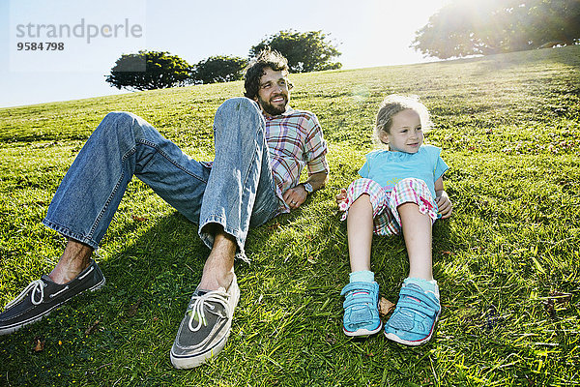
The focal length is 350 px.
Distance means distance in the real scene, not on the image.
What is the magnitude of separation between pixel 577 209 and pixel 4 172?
875 centimetres

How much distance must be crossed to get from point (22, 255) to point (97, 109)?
55.0 ft

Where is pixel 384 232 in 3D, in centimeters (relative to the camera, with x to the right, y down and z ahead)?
(79, 33, 293)

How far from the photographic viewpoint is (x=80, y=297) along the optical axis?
234cm

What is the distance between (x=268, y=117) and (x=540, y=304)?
2.81m

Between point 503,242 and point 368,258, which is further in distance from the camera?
point 503,242

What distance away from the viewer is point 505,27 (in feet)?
116

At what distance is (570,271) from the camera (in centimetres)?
238

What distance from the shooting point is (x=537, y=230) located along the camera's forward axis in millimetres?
2887

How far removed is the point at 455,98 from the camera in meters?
11.8

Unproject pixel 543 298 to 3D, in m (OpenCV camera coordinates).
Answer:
(1.56, 0.65, 2.15)

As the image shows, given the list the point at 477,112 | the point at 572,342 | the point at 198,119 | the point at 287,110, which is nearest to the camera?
the point at 572,342

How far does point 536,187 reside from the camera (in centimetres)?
382

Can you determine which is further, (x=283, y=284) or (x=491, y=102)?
(x=491, y=102)

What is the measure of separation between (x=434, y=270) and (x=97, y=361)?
2206 mm

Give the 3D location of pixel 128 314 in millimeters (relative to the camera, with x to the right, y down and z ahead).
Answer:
(-1045, 783, 2258)

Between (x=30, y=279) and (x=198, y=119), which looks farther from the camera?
(x=198, y=119)

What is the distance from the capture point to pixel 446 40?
129ft

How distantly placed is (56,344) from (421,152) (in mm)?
2924

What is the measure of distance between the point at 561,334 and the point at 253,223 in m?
2.24

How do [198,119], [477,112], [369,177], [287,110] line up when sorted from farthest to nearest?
[198,119]
[477,112]
[287,110]
[369,177]

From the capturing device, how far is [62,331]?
2.09 meters

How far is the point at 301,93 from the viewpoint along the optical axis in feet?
51.9
